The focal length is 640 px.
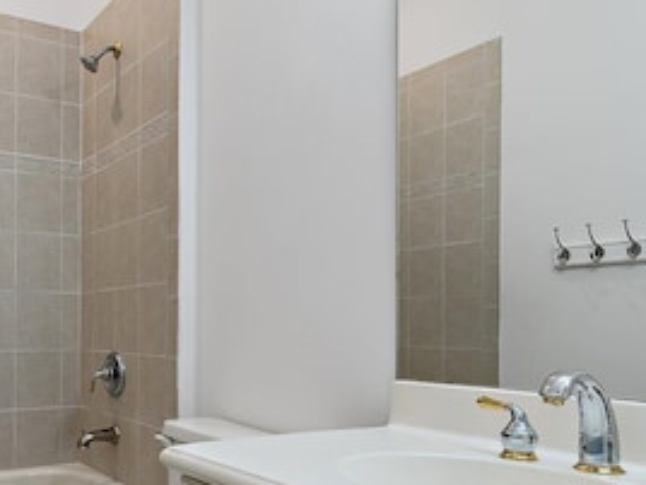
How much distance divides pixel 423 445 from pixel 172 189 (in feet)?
4.09

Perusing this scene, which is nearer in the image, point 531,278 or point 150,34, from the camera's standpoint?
point 531,278

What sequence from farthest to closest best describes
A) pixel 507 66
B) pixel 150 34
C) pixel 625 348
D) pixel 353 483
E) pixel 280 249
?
1. pixel 150 34
2. pixel 280 249
3. pixel 507 66
4. pixel 625 348
5. pixel 353 483

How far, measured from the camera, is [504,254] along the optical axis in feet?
4.50

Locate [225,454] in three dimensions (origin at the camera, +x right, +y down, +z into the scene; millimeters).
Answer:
(-158, 346, 1017)

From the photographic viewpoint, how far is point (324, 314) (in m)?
1.65

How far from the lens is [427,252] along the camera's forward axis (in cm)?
146

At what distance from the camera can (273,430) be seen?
1745 mm

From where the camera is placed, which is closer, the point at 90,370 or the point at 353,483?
the point at 353,483

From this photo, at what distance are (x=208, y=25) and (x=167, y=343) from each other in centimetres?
104

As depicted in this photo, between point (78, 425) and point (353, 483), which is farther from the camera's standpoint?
point (78, 425)

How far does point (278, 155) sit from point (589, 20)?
78 centimetres

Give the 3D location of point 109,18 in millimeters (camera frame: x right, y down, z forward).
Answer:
(-867, -904, 2595)

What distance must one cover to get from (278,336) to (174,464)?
0.75 metres

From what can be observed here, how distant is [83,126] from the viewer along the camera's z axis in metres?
2.74

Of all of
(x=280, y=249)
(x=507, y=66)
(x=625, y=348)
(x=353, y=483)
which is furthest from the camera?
(x=280, y=249)

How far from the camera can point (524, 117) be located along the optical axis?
137 cm

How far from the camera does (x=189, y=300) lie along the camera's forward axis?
6.80 ft

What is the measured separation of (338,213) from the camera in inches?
64.5

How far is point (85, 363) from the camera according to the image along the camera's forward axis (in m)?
2.58

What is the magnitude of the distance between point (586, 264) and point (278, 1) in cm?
109

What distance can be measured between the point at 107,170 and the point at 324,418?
147 centimetres

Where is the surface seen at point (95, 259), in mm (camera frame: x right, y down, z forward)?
(-951, 63, 2578)
